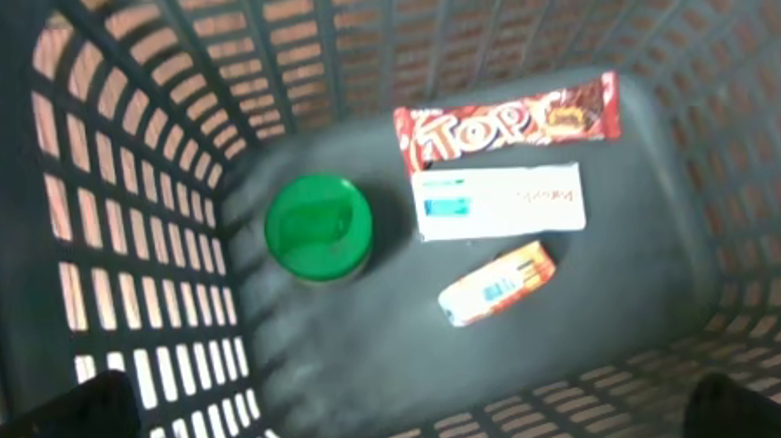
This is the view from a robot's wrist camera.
> Which side of the image would the green-lidded jar move toward on its way to the basket at (169, 44), the left or the right?
left
> Is the green-lidded jar narrower than a width of 10 centimetres?
yep
> Tell me whether the green-lidded jar needs to go down or up in the image to reach the basket at (169, 44).
up
